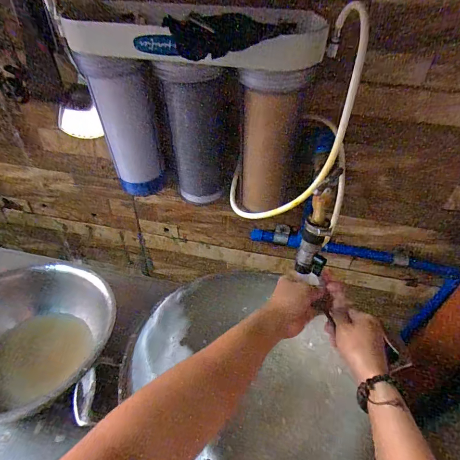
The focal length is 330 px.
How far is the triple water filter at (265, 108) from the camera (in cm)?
49.9
